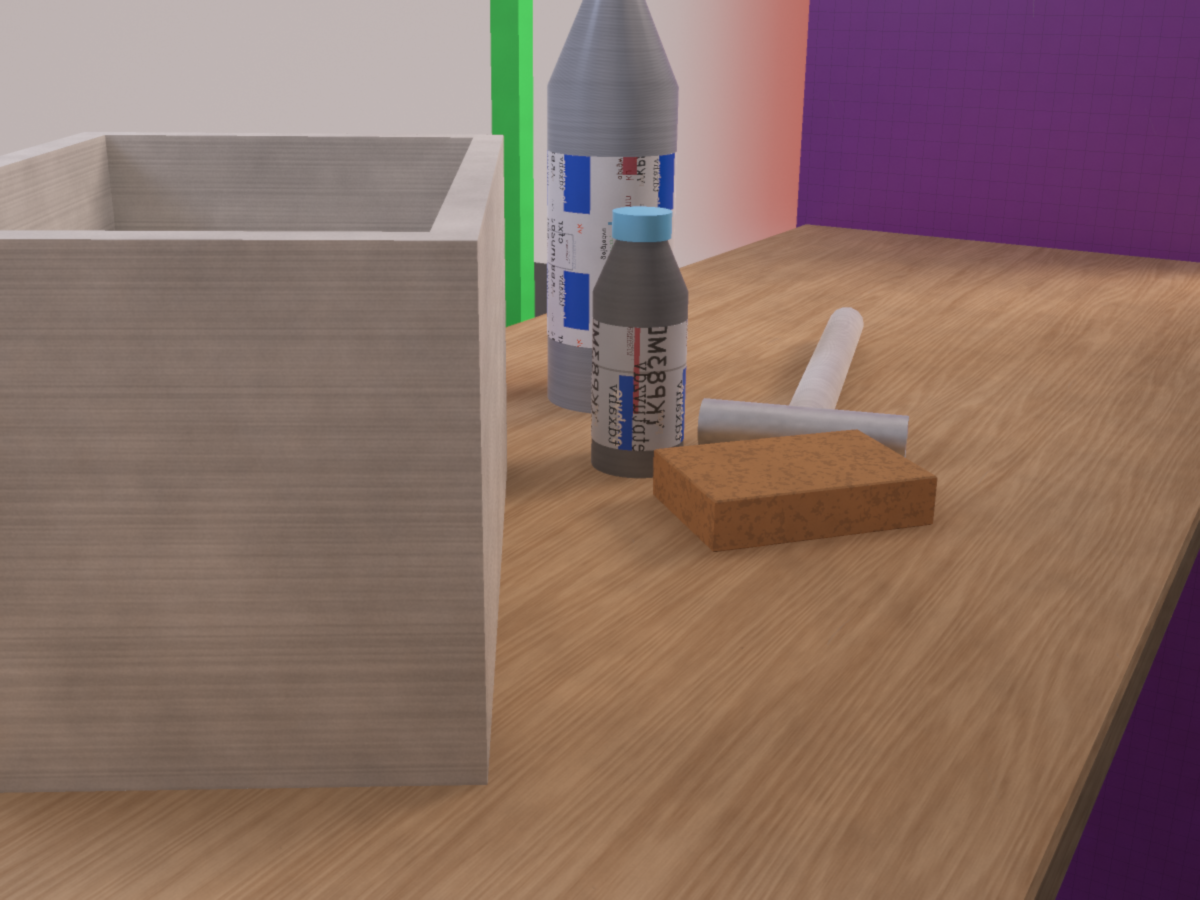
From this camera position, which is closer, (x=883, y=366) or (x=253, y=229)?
(x=253, y=229)

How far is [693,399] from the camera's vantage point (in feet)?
2.660

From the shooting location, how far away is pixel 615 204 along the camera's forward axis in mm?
739

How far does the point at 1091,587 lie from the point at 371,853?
0.331 meters

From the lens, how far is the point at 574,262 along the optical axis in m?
0.756

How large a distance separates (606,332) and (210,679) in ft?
1.040

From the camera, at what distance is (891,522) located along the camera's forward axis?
610mm

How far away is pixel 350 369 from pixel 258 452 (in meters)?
0.036

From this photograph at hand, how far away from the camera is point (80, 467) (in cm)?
37.0

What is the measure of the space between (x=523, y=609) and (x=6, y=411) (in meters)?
0.224

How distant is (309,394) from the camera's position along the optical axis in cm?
36.6

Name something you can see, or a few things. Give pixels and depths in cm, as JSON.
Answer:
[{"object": "box", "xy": [792, 489], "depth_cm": 59.1}]

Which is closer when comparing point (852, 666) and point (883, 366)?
point (852, 666)

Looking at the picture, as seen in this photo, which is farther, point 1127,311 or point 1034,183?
point 1034,183

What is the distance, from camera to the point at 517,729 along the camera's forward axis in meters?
0.440

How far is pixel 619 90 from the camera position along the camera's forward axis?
720 millimetres

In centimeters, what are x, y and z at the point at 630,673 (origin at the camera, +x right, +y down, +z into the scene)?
(1.1, 8.1, 47.8)

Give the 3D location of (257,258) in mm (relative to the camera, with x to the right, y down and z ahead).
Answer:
(-92, -52, 353)
